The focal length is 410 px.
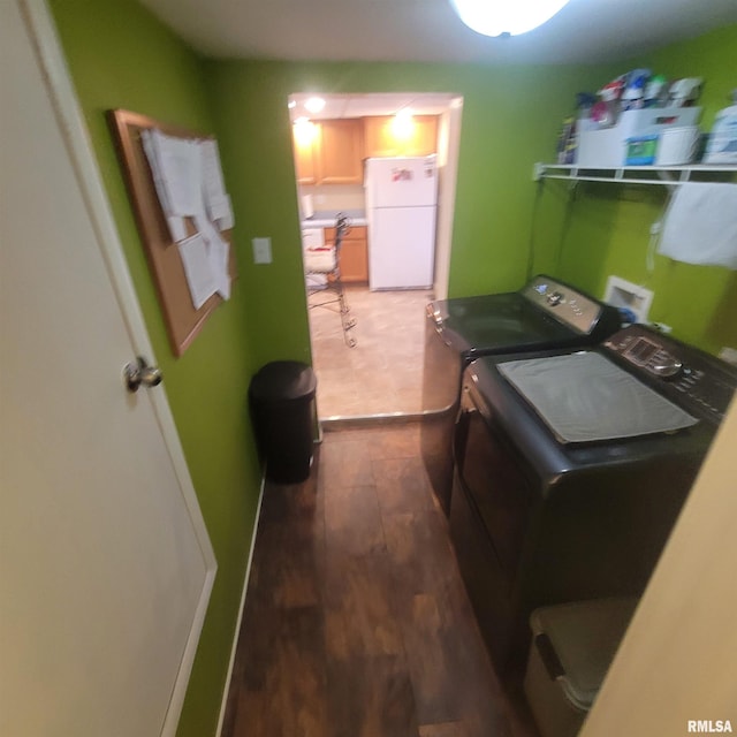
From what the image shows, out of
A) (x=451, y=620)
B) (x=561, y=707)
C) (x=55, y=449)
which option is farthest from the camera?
(x=451, y=620)

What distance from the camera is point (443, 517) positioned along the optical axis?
2.01 m

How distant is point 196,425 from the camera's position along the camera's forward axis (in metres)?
1.25

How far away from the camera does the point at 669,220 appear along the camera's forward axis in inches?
50.1

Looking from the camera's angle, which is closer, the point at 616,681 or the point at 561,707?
the point at 616,681

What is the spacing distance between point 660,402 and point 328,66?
1.83m

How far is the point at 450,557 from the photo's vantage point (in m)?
1.82

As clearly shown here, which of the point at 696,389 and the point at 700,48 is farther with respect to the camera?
the point at 700,48

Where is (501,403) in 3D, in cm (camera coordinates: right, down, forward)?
(39, 10, 121)

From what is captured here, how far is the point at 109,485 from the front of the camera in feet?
2.44

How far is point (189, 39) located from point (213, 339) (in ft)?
3.48

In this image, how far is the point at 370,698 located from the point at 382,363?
2373 mm

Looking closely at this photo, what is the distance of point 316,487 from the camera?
2.22 meters

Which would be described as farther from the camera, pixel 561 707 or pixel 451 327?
pixel 451 327

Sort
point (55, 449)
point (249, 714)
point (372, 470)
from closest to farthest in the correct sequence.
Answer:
point (55, 449)
point (249, 714)
point (372, 470)

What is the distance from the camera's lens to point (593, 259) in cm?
206

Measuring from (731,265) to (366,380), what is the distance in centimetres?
231

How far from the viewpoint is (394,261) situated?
5090mm

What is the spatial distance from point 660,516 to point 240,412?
62.0 inches

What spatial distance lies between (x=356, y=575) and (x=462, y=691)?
0.57 m

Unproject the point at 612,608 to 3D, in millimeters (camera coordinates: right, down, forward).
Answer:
(715, 705, 1196)

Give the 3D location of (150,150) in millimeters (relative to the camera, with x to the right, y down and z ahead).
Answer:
(-545, -545, 1019)

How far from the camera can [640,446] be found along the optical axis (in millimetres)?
1001
